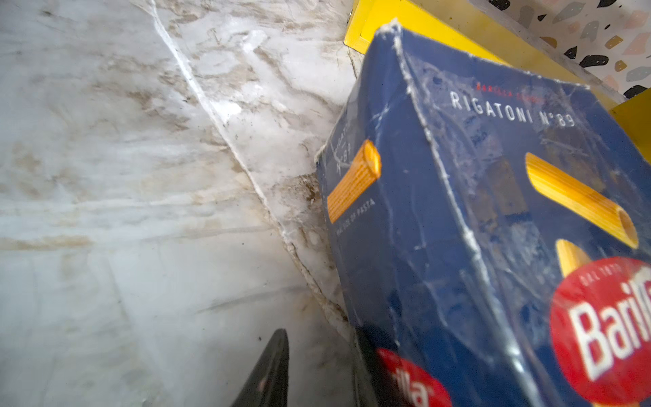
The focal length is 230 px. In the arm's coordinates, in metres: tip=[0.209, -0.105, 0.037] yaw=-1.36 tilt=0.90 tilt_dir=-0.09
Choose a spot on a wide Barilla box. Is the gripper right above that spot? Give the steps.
Wide Barilla box: at (485, 178)
Where the gripper would land: (296, 339)
Offset right in the picture: about 0.034 m
Offset up in the picture: about 0.048 m
Picture right, in the arm's axes = (cos(yaw), sin(yaw)) = (cos(-1.36), sin(-1.36)) = (0.209, -0.978)
Picture up, in the arm's axes = (-sin(yaw), cos(yaw)) = (0.978, 0.209)
Move = offset right * picture right + offset up * picture up = 0.034 * (0.209, -0.978) + 0.048 * (0.978, 0.209) = (0.054, -0.023) m
Goal = tip + move = (0.209, -0.105) + (0.054, -0.023) = (0.263, -0.128) m
Length of the move = sqrt(0.054^2 + (-0.023)^2) = 0.059 m
Lined up (within 0.02 m)? 0.059 >= 0.02, so no
